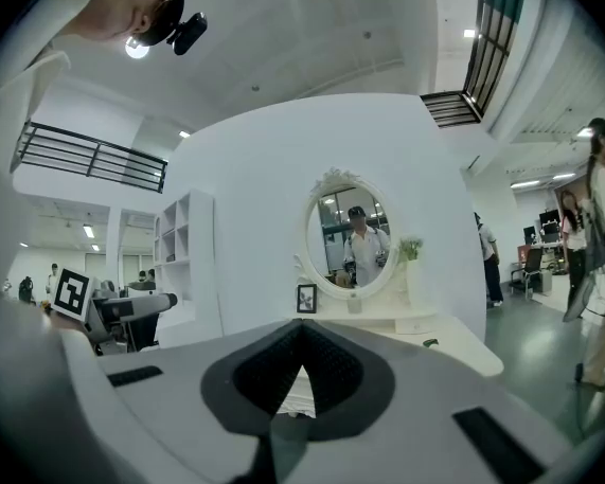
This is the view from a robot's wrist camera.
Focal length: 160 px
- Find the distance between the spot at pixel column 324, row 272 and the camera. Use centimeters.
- I'd say 90.1 centimeters.
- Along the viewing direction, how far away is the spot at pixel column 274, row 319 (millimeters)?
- Around 1039 millimeters.
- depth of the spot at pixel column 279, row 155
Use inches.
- Around 45.1 inches.
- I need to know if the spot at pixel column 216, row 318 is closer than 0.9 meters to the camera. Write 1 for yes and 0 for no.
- 0
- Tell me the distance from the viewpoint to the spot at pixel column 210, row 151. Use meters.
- About 1.741 meters.
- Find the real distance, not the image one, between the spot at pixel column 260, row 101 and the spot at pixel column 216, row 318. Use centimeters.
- They're about 580.3 centimeters apart.
